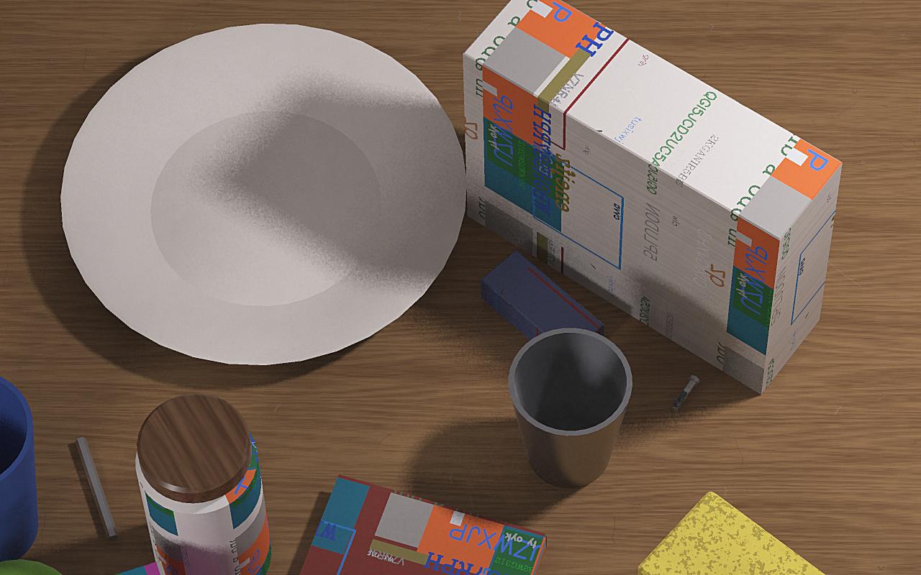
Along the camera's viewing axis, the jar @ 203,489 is 1.7 meters out.
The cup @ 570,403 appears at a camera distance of 1.9 meters.
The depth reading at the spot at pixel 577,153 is 1.8 meters.
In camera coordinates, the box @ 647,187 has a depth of 1.8 meters.
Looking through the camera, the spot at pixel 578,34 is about 1.8 meters away.
